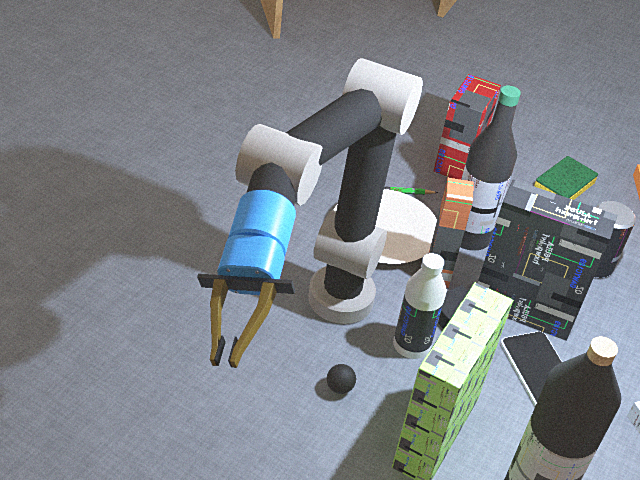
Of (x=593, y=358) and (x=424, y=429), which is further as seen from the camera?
(x=424, y=429)

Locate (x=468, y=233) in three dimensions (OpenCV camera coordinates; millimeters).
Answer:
(249, -11, 1600)

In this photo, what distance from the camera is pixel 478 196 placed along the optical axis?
1544 millimetres

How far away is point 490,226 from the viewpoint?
1594mm

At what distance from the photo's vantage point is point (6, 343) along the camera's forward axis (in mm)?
1383

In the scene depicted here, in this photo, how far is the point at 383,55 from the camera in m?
2.038

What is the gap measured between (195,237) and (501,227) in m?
0.504

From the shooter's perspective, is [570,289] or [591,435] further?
[570,289]

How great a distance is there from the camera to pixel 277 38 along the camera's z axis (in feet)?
6.689

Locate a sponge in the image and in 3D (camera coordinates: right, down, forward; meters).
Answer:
[567,178], at (0.455, -0.113, 1.755)

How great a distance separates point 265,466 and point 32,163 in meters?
0.729

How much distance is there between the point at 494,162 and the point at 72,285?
683 millimetres

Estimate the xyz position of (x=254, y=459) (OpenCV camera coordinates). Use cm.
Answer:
(-8.8, 29.5, 128.4)

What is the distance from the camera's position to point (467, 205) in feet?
4.692

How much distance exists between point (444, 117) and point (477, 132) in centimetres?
23.2

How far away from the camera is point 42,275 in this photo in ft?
4.872

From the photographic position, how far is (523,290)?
146.7cm

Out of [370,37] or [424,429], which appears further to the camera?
[370,37]
